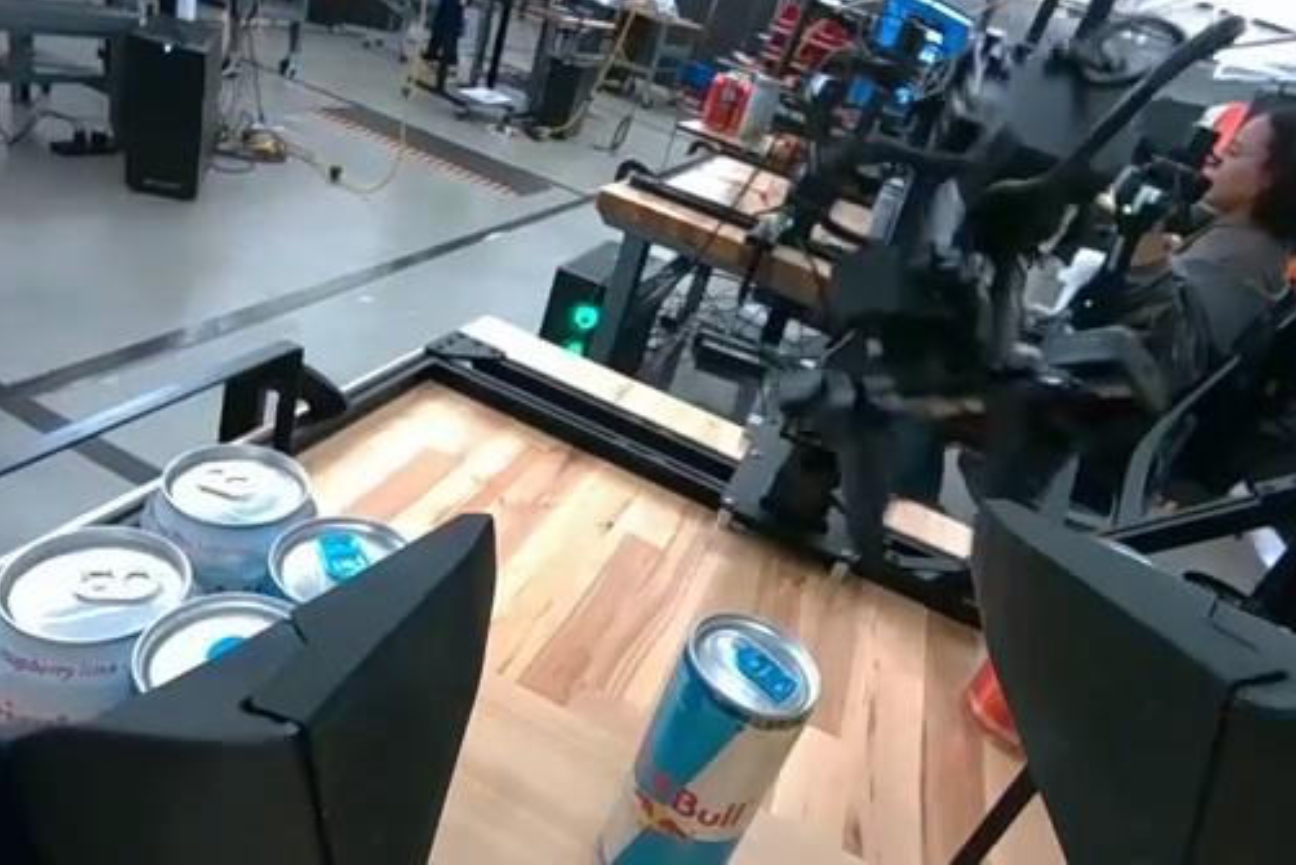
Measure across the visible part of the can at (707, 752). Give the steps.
Real size ≈ 5.2 cm
Opposite edges: (648, 727), (774, 780)
Size in the image = √((774 - 648)² + (780 - 727)²) = 137 px
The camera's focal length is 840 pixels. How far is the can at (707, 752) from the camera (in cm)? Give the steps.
Distance = focal length · real size / size in the image = 840 · 5.2 / 137 = 31.9 cm
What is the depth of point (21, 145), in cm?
323.4
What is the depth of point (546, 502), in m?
0.686
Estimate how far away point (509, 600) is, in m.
0.570
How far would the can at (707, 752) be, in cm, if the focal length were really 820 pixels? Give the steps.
Distance = focal length · real size / size in the image = 820 · 5.2 / 137 = 31.1 cm
